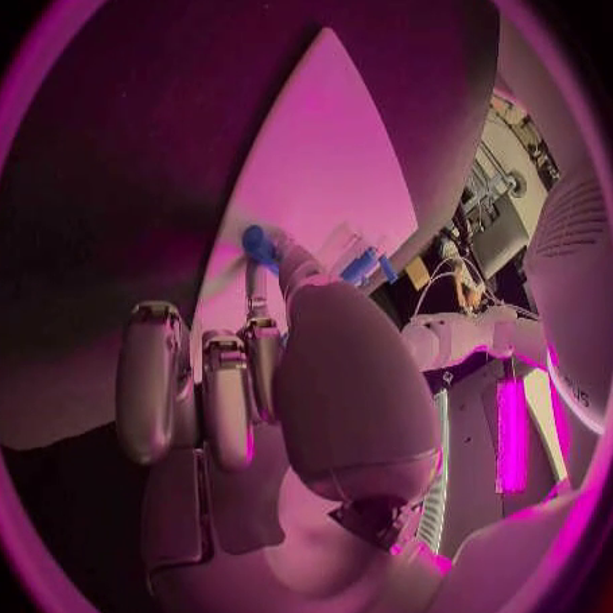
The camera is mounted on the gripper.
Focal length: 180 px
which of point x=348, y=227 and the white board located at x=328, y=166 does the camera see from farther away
point x=348, y=227
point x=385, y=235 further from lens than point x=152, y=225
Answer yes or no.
yes
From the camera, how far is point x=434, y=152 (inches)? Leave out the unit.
5.6
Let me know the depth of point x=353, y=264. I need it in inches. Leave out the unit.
8.0
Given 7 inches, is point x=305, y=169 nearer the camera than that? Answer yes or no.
yes
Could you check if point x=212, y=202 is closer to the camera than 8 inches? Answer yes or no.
yes
